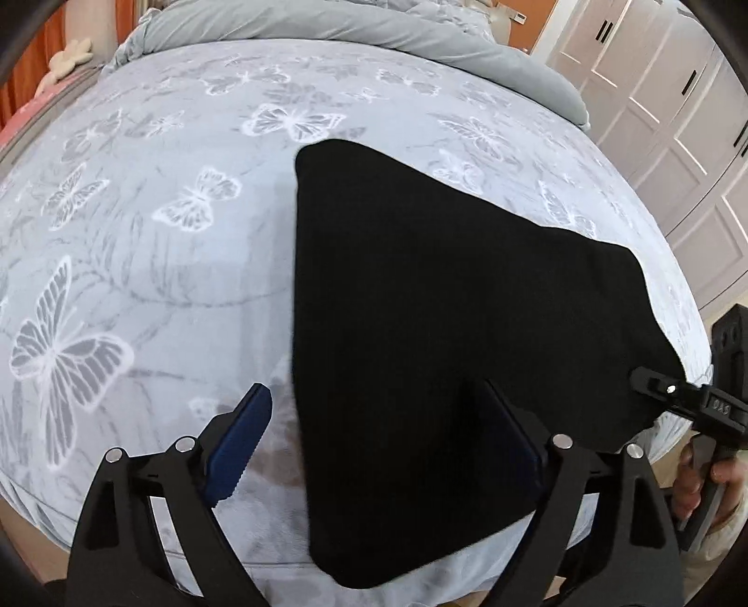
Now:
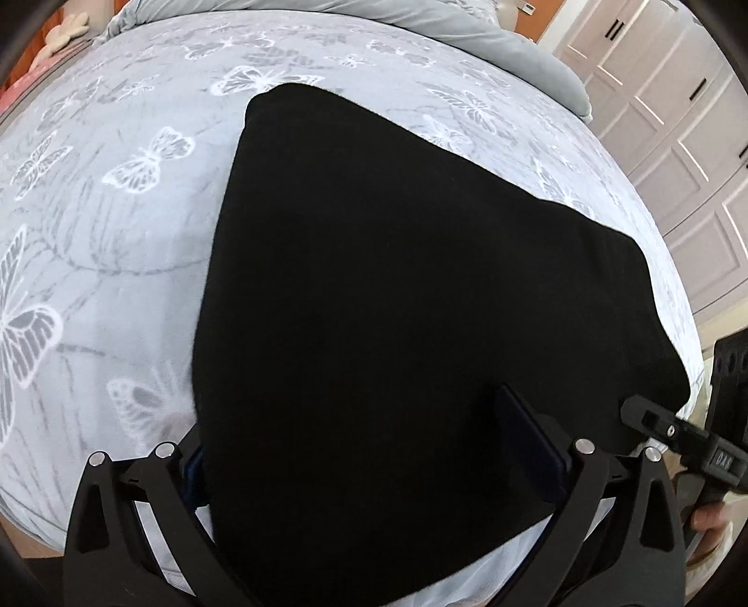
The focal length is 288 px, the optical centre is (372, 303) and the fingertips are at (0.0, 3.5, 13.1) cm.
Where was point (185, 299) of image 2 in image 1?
[258, 328]
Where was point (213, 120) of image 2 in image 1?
[253, 162]
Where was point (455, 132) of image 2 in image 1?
[467, 164]
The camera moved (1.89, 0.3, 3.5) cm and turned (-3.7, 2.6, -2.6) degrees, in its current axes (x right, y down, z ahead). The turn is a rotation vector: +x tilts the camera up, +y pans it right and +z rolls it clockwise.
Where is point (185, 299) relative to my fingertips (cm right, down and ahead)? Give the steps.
Match in image 1: (258, 328)
Lens distortion: too large to triangulate
Depth ≈ 11.8 cm
Right of the camera ≈ -9.0 cm
Down from the camera ≈ -0.2 cm
Offset = (right, down, depth) - fingertips = (-9.0, -0.2, 11.8) - (0.0, 3.5, 13.1) = (-9.0, -3.7, -1.3) cm
If I closed now, would that point be between the fingertips? no
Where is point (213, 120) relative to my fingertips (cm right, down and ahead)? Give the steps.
Match in image 1: (253, 162)
Lens distortion: too large to triangulate
Depth ≈ 17.4 cm
Right of the camera ≈ -13.0 cm
Down from the camera ≈ -15.0 cm
Offset = (right, down, depth) - fingertips = (-13.0, -15.0, 17.4) - (0.0, 3.5, 13.1) = (-13.0, -18.5, 4.3) cm
If I closed now, would that point be between the fingertips? no
